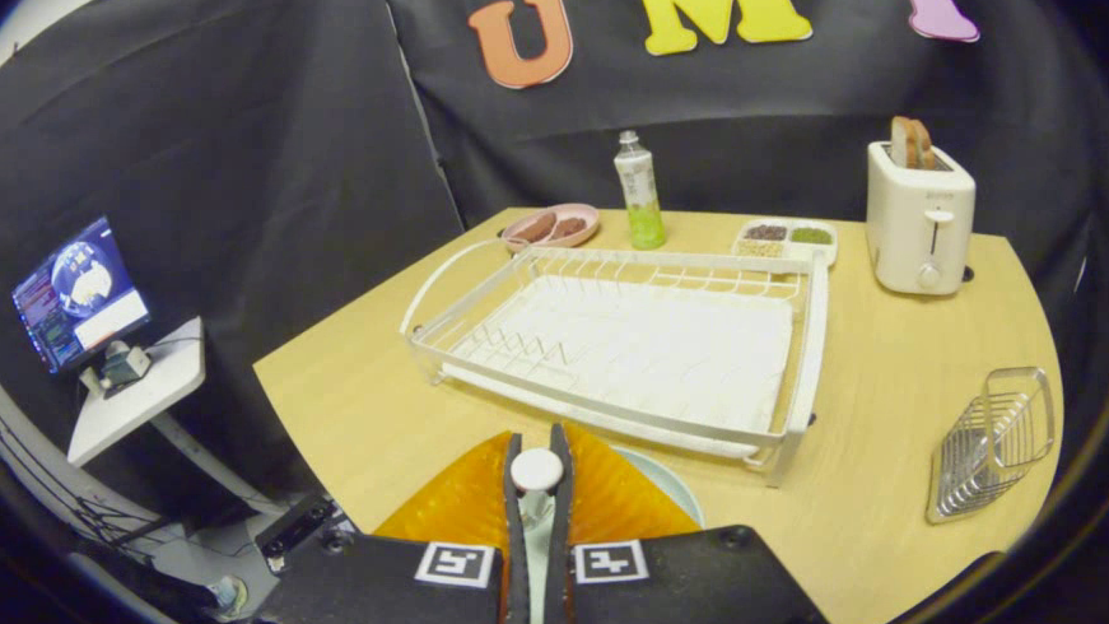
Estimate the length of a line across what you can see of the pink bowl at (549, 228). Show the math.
Actual size ≈ 20.5 cm
Edge pixels: (501, 230), (600, 222)
Apparent size = √((600 - 501)² + (230 - 222)²) = 99 px
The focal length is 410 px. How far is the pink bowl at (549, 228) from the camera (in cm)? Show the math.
Distance = focal length · actual size / apparent size = 410 · 20.5 / 99 = 84.9 cm
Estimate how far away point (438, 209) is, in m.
1.186
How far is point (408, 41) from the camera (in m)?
1.010
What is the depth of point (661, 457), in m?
0.282
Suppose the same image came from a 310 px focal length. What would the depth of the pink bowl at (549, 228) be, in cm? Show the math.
Distance = focal length · actual size / apparent size = 310 · 20.5 / 99 = 64.2 cm
